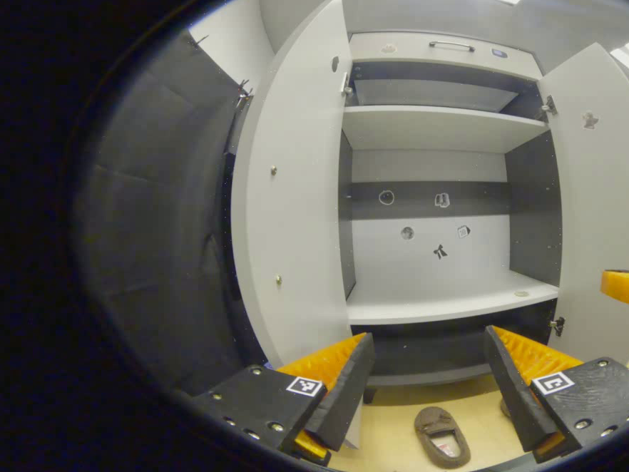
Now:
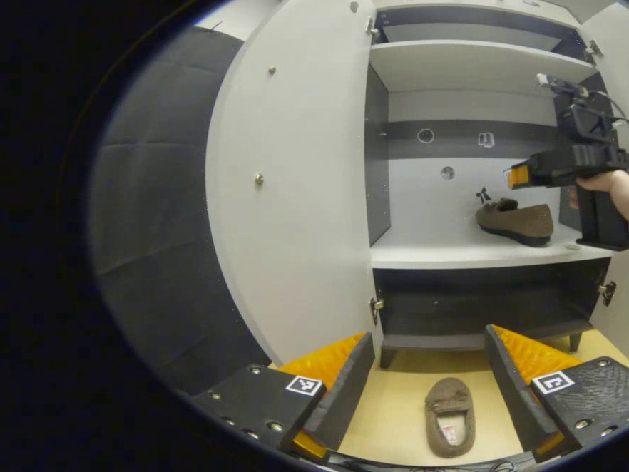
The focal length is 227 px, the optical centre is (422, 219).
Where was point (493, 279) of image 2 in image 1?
[454, 323]
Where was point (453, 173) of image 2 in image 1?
[412, 233]
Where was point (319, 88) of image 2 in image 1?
[306, 178]
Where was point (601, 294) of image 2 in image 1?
[553, 327]
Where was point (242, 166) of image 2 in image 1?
[265, 274]
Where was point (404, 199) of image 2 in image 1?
[368, 257]
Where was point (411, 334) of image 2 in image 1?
[388, 375]
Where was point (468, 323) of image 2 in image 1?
[438, 362]
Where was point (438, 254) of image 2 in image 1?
[406, 311]
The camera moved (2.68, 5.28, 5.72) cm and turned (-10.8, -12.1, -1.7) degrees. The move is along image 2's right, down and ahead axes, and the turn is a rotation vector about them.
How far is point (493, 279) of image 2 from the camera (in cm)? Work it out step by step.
Same point in image 1: (454, 323)
Lens distortion: too large to triangulate
Depth by eye ≈ 58.4 cm
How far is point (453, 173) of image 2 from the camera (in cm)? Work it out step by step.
Same point in image 1: (412, 233)
Lens distortion: too large to triangulate
Depth by eye ≈ 53.8 cm
